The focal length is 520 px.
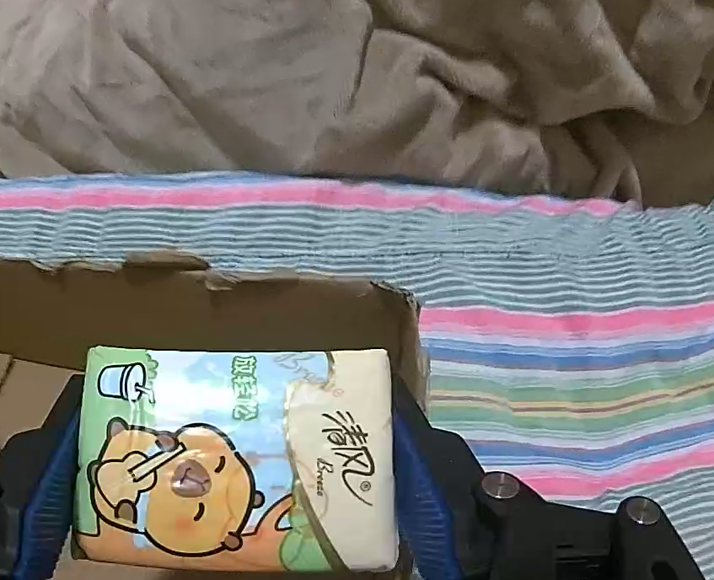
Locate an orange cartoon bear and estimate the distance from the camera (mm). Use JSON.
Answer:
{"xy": [228, 458], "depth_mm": 88}

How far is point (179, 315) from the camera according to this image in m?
0.20

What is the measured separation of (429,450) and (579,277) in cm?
20.6

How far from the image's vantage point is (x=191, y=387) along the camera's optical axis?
0.305ft

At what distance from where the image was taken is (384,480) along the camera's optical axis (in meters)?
0.09

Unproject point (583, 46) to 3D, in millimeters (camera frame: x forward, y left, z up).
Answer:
(257, -138, 132)

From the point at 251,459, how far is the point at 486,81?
0.27 metres

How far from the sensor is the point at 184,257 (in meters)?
0.19

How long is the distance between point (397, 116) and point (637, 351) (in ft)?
0.60

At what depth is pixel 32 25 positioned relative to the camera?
0.33 metres

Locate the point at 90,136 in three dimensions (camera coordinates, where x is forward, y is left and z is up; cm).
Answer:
(31.8, 18.4, 10.8)

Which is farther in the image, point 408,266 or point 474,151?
point 474,151

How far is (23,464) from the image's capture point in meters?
0.07

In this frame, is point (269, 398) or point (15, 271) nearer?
point (269, 398)

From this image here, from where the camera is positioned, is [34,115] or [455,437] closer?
[455,437]

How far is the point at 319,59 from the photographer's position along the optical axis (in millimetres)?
268

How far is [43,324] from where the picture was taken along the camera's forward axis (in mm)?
209

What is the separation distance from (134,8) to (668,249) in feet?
1.22
